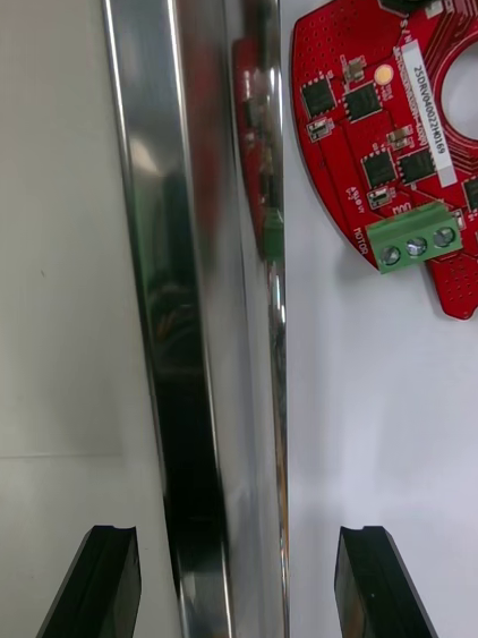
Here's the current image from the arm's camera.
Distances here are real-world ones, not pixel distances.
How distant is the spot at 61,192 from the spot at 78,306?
2.6 cm
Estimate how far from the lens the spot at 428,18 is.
8.2 cm
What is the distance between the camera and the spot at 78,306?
10.6 cm
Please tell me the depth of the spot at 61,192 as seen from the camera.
9.9 cm
